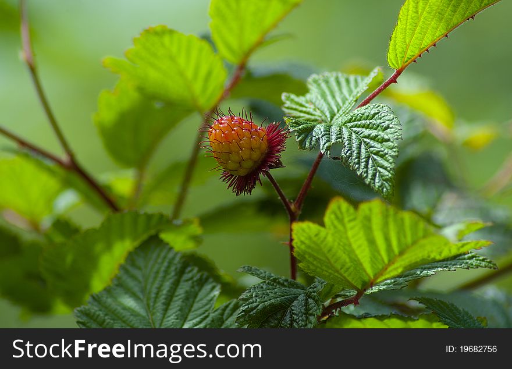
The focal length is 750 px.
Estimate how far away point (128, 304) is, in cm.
21.0
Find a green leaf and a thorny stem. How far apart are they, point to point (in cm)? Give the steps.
Green leaf: pixel (369, 245), depth ~ 18.2 cm
Thorny stem: pixel (314, 169), depth ~ 18.5 cm
Gap in the image plane ~ 2.3 cm
Depth gap = 18.5 - 18.2 = 0.3 cm
Straight-line distance = sqrt(gap in the image plane**2 + depth gap**2) = sqrt(2.3**2 + 0.3**2) = 2.3 cm
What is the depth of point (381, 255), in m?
0.182
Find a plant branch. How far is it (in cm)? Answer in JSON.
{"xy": [198, 143], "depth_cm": 25.2}
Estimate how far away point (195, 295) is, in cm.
20.8
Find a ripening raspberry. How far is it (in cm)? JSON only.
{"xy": [245, 149], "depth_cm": 17.8}
